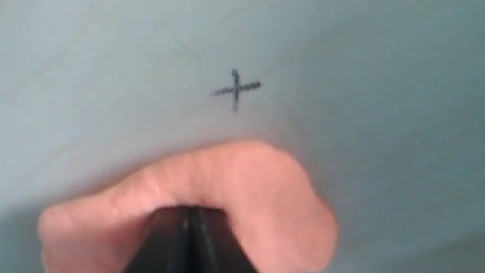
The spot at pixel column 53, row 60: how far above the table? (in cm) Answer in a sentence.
Relative to the table, the height of the spot at pixel column 53, row 60 is 0.0 cm.

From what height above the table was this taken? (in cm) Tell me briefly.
The lens's height over the table is 9.1 cm.

